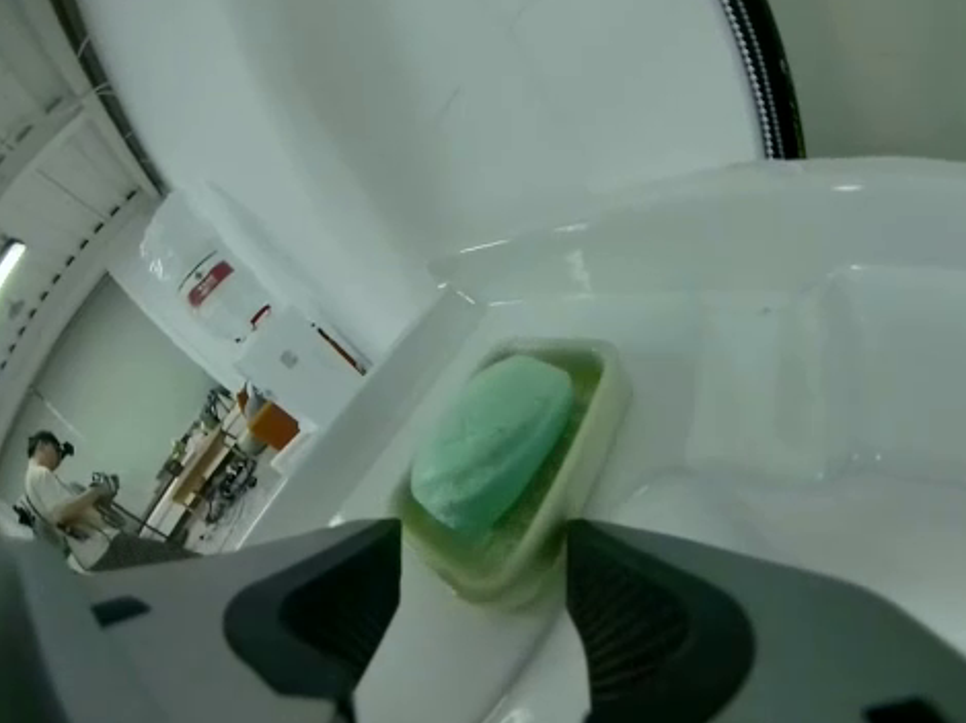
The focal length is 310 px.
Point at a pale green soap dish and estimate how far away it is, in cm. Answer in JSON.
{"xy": [490, 537], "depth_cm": 11.8}
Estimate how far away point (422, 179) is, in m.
0.250
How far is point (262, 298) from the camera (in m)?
1.016
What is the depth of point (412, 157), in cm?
23.4
